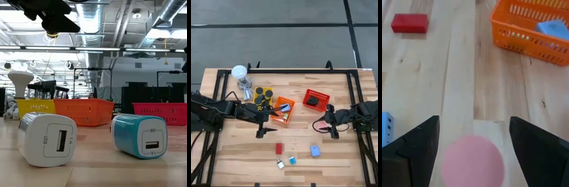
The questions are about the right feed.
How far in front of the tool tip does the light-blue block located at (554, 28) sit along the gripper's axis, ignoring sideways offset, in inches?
7.8 in
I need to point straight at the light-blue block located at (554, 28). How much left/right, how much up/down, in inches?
5.7 in right; 2.4 in up
